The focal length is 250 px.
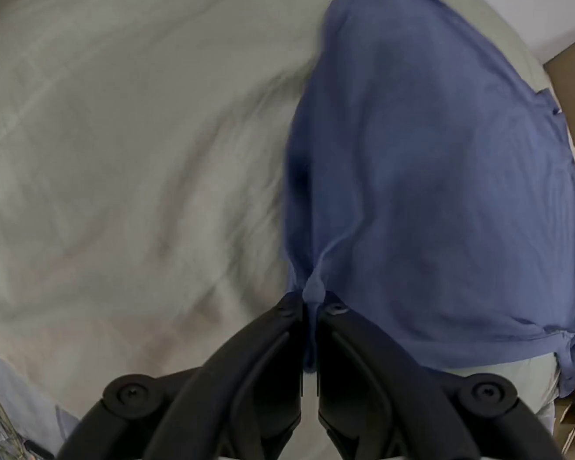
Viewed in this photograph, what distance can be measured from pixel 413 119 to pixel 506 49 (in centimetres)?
49.5

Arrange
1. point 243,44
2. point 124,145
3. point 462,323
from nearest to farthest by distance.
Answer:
point 124,145, point 243,44, point 462,323

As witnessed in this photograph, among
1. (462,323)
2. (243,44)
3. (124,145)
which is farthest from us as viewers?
(462,323)

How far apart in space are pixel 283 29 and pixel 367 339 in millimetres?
182

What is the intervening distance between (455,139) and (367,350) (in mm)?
177

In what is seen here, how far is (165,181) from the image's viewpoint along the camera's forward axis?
0.334ft

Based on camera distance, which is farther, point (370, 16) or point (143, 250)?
point (370, 16)

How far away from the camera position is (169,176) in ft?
0.34

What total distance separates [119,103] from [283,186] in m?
0.10

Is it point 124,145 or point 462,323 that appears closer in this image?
point 124,145

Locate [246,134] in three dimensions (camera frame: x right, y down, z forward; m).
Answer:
(-0.021, -0.047, 0.118)

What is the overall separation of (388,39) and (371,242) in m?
0.18

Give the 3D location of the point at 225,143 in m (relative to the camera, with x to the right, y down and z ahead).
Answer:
(-0.031, -0.041, 0.113)

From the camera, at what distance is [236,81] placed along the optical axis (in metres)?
0.12

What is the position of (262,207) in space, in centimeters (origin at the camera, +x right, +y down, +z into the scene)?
(-1.2, -1.0, 11.7)

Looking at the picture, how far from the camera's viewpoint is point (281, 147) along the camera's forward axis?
0.405 ft

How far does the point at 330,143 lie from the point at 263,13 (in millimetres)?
111

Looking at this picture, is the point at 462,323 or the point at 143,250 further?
the point at 462,323

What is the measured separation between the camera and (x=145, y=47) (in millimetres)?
105

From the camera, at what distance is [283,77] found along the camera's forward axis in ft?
0.41

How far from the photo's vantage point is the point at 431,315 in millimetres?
141

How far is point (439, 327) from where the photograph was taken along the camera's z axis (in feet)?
0.47

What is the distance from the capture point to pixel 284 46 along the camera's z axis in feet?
0.42
